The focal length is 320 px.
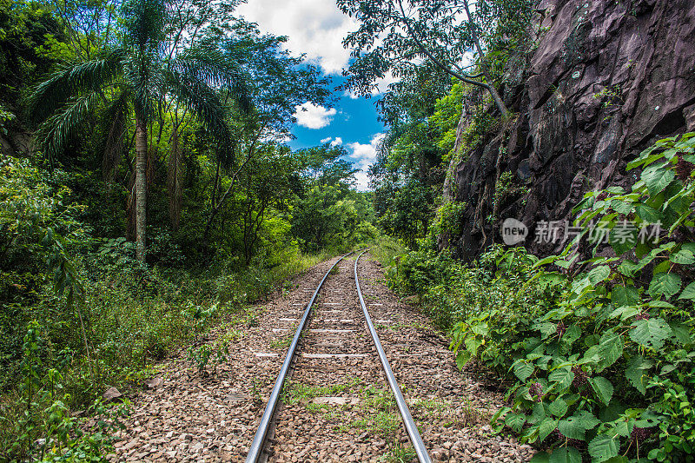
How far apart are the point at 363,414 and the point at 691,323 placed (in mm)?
2882

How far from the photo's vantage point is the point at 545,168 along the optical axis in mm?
5359

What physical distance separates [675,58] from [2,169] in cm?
855

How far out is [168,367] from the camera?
4.61 meters

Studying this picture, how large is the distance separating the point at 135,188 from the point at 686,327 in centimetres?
1105

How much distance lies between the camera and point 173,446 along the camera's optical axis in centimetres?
290

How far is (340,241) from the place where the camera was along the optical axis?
98.2ft

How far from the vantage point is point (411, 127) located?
1551 centimetres

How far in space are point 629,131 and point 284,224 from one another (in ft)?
46.0

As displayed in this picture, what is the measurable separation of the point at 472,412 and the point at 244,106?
397 inches

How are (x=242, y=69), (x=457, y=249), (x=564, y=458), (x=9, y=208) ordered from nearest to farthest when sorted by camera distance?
(x=564, y=458) < (x=9, y=208) < (x=457, y=249) < (x=242, y=69)

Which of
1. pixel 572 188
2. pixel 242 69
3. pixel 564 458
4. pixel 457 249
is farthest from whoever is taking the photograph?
pixel 242 69

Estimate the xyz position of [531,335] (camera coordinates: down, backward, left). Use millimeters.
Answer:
(1206, -3682, -2126)

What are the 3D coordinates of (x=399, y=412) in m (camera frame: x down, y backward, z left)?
(1.89, -3.32, -0.54)

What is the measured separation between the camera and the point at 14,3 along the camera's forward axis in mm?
9609

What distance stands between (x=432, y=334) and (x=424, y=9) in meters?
7.48

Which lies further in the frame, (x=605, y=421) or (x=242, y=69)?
(x=242, y=69)

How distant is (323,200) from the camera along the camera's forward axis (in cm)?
2570

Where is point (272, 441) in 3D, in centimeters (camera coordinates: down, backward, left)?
(195, -296, 70)

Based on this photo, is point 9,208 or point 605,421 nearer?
point 605,421

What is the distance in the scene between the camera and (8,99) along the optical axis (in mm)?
9672

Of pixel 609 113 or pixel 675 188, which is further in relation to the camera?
pixel 609 113

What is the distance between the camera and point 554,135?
17.0 ft
